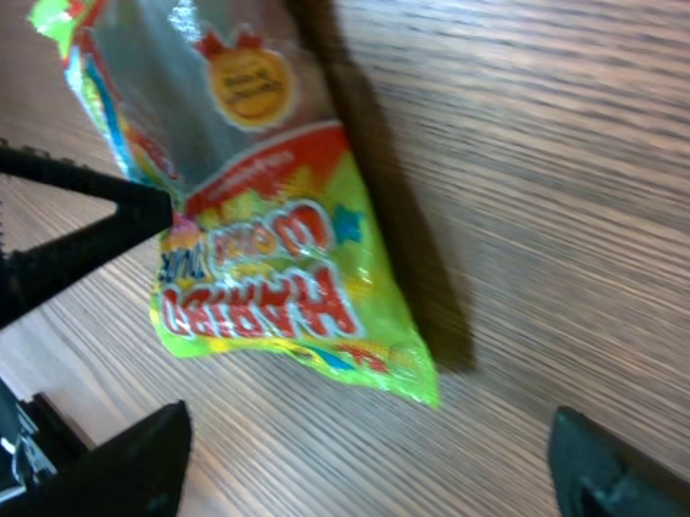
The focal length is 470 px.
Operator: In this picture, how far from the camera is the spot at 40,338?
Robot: 16.4 in.
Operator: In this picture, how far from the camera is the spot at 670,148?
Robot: 3.7 in.
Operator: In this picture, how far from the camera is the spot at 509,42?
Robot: 4.3 in.
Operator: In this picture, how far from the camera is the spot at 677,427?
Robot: 4.3 in.
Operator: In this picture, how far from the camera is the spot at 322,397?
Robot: 7.5 in.
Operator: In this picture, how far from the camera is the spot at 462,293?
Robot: 5.4 in.
